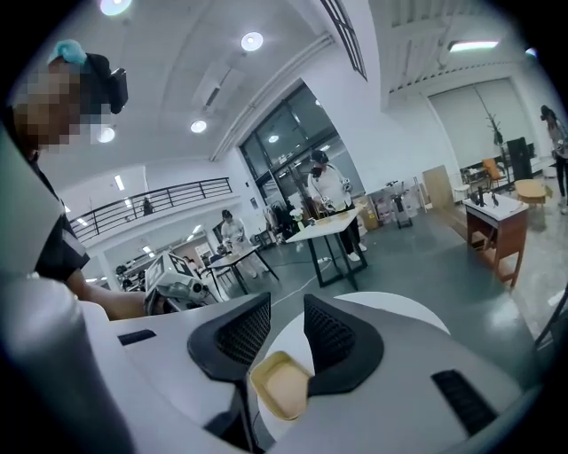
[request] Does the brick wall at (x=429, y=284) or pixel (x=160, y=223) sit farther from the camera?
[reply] not found
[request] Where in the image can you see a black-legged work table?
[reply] (x=336, y=230)
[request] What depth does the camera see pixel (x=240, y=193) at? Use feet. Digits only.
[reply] 17
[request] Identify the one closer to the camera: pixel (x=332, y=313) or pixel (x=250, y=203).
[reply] pixel (x=332, y=313)
